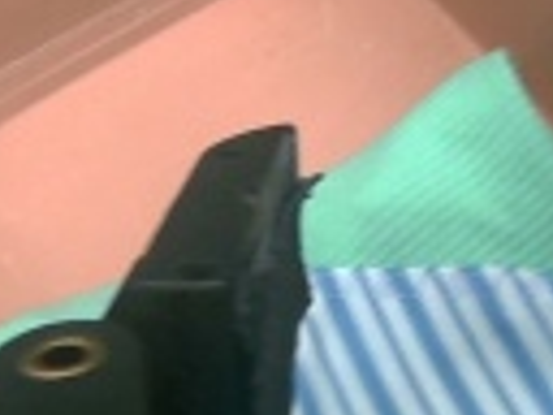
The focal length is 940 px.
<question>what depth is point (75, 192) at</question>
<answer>Point (75, 192) sits about 29.0 cm away.</answer>
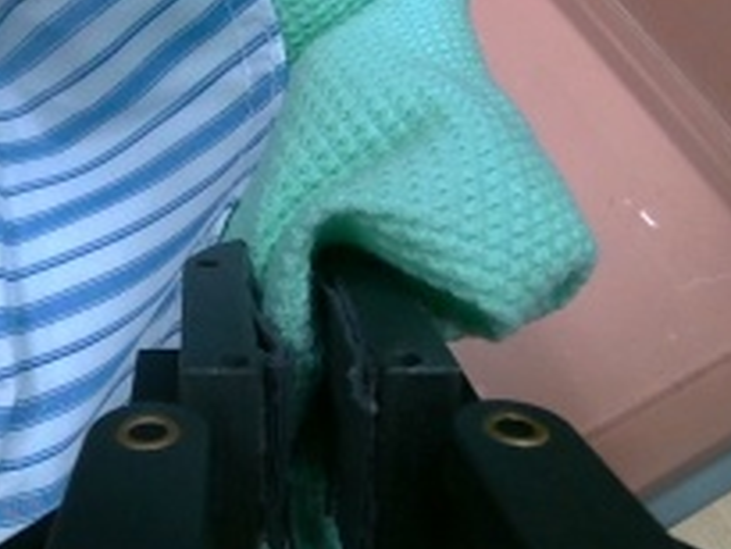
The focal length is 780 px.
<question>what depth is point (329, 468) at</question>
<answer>Point (329, 468) sits about 8.7 cm away.</answer>
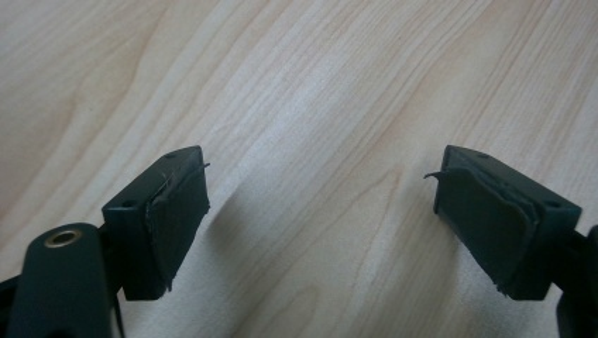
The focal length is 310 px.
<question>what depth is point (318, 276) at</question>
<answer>Point (318, 276) sits about 9.9 cm away.</answer>
